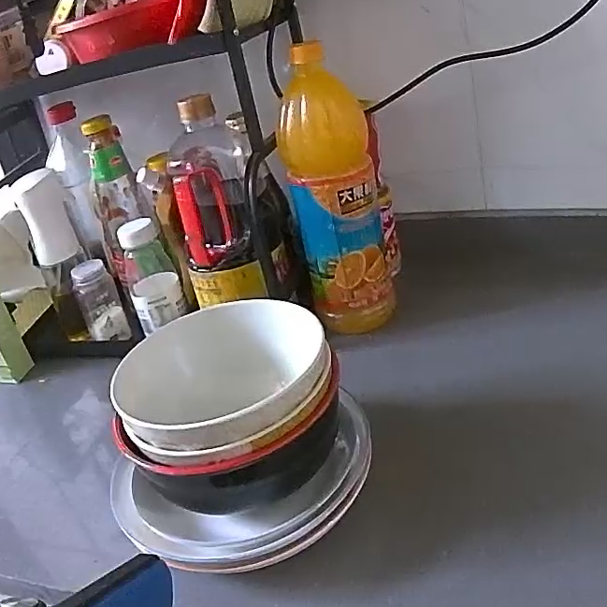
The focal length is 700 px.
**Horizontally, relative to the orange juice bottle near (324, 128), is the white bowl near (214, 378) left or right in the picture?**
left

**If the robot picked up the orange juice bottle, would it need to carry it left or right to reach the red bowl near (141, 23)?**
left

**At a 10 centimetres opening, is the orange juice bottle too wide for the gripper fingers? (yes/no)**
no

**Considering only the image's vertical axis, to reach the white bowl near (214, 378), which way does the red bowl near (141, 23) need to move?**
down

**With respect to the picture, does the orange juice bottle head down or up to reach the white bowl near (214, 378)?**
down

